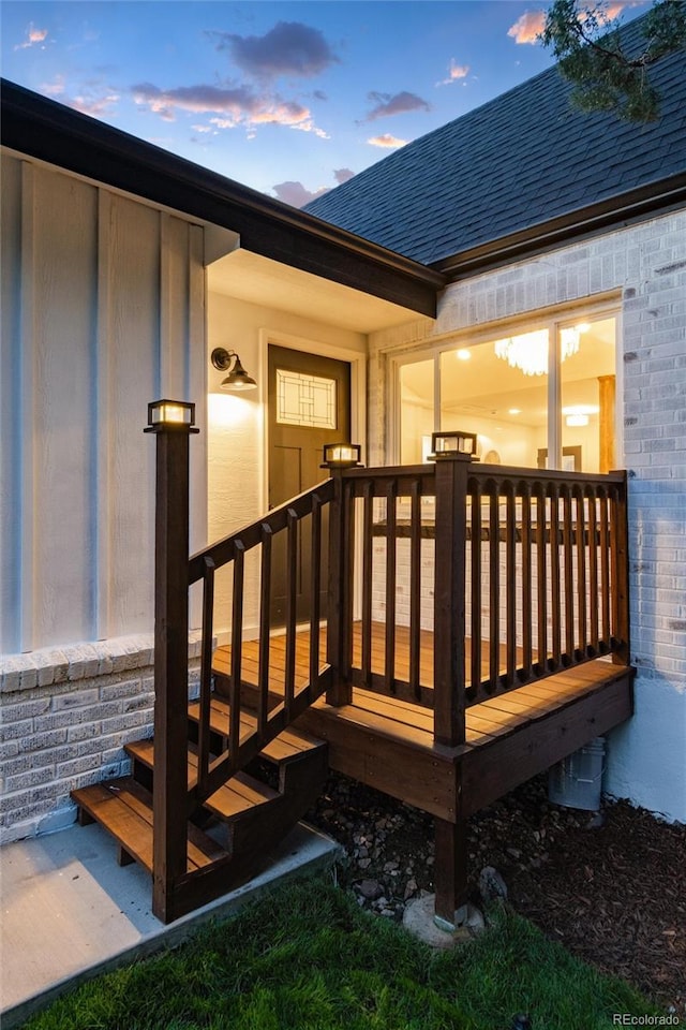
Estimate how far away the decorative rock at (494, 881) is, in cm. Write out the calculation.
Endpoints: (489, 866), (489, 901)
Physical size ≈ 14.8 cm
Apparent size = 901 - 866 = 35 px
Focal length ≈ 590 px
Distance from the camera = focal length × physical size / apparent size = 590 × 14.8 / 35 = 249.5 cm
